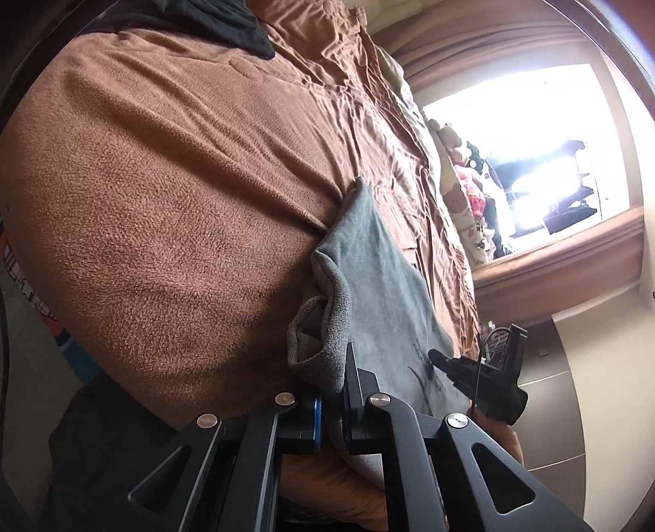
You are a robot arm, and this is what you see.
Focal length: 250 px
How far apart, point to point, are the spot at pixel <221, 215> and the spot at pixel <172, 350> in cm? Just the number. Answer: 8.4
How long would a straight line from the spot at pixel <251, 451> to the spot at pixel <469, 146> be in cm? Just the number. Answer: 244.6
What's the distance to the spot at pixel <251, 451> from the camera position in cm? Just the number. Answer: 5.5
